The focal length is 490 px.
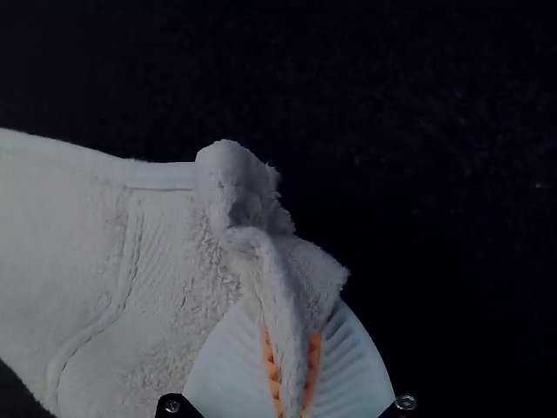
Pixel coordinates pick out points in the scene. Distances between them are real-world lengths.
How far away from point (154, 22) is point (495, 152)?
0.150 metres

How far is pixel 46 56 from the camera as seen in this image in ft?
0.735

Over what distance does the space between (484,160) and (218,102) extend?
0.092 m

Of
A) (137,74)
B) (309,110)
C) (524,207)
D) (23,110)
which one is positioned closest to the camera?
(524,207)

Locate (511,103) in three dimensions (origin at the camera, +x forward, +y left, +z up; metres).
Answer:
(0.123, -0.067, 0.034)

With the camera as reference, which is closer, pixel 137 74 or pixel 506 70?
pixel 506 70

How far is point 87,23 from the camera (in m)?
0.213

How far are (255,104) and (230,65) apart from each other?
0.021 metres

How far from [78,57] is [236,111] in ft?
0.356

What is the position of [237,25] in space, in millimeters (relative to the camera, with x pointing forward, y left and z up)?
(168, 18, 73)

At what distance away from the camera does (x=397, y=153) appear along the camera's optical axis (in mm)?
135

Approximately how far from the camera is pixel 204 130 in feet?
0.539

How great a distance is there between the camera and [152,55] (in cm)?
18.4

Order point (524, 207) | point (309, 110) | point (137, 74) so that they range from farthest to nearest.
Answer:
point (137, 74) > point (309, 110) > point (524, 207)

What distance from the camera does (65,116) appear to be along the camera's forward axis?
0.202m

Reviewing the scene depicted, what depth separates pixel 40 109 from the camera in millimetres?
214

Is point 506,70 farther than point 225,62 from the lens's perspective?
No

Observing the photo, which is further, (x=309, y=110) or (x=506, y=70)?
(x=309, y=110)

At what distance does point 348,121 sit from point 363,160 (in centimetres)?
1.4

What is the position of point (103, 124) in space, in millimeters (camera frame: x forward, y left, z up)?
(188, 77, 40)

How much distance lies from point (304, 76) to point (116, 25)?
4.33 inches

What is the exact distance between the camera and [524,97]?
0.122 meters

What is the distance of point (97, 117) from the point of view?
19.1cm
